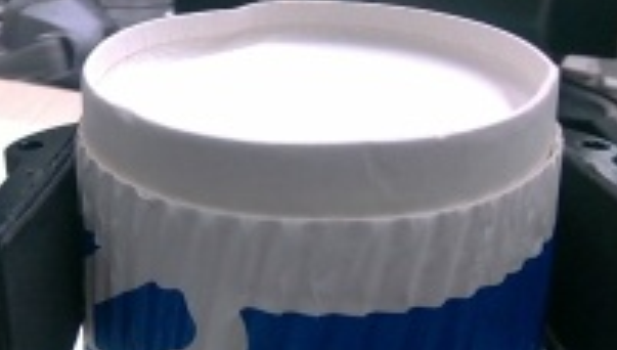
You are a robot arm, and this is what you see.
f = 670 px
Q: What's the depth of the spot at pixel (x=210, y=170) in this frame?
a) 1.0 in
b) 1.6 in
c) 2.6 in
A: c
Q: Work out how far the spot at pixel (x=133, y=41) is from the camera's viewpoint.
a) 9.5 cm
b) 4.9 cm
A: a
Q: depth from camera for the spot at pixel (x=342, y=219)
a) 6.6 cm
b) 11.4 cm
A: a
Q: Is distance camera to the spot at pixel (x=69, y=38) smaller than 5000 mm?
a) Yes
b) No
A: a
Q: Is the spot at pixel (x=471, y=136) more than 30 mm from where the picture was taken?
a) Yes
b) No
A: a
